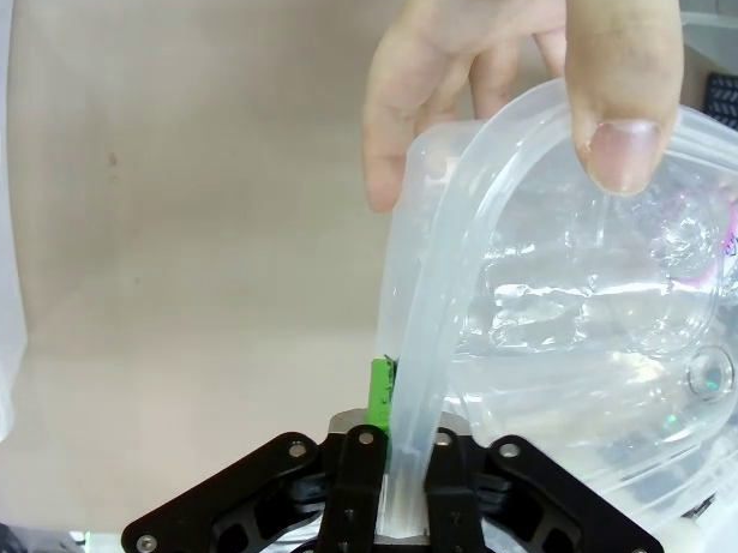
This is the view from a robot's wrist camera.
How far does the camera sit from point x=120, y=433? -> 34.6 centimeters, roughly.
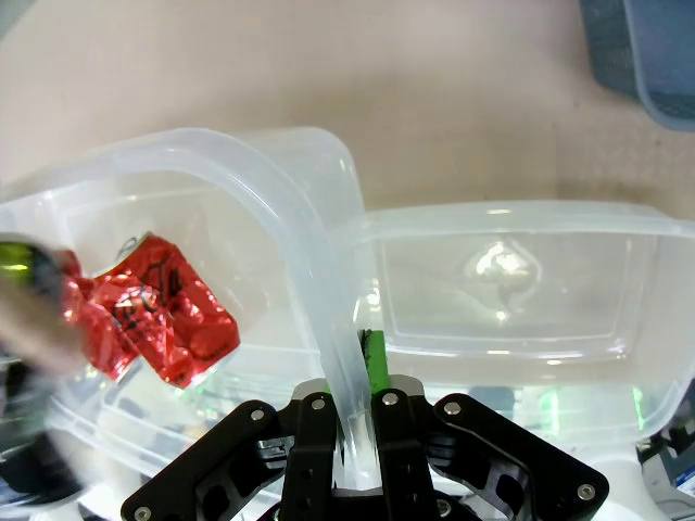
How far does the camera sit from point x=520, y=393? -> 39.8 centimeters, roughly.
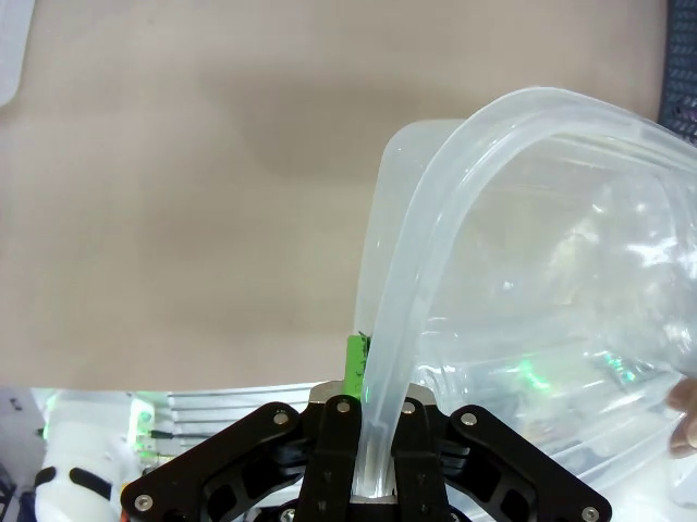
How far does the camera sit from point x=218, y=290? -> 33.0 centimeters, roughly.
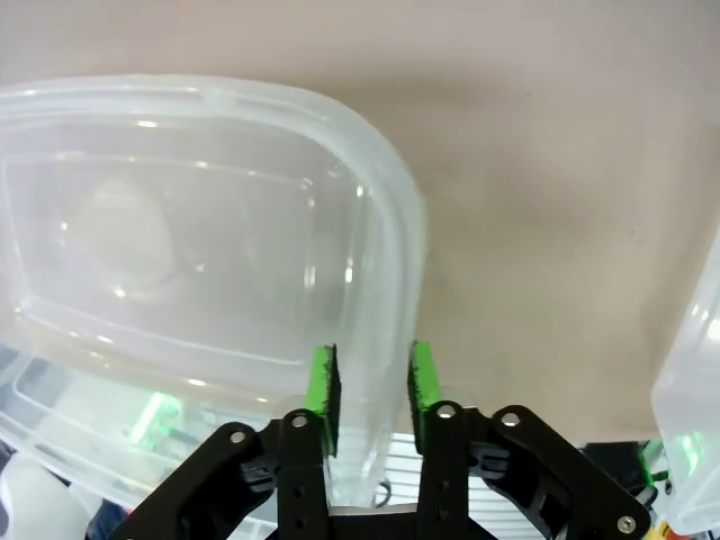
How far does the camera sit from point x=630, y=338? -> 20.2 centimeters, roughly.
